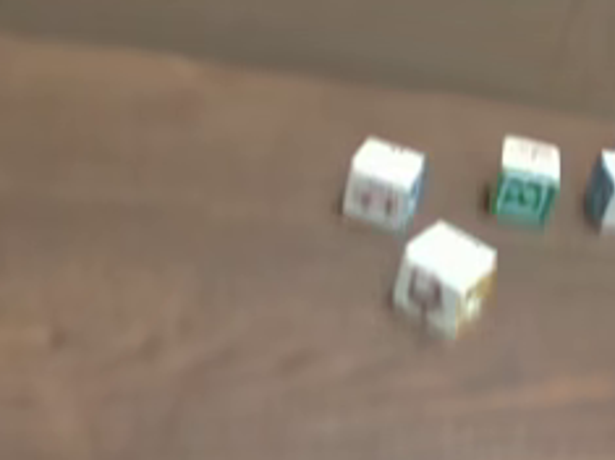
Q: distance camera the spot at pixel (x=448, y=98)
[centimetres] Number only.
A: 54
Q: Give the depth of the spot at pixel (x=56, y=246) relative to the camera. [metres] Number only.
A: 0.37
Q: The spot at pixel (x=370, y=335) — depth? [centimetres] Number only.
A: 35
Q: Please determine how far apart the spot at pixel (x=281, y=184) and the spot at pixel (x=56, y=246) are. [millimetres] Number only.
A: 117
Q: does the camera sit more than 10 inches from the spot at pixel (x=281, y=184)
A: yes
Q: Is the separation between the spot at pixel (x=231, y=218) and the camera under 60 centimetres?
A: yes
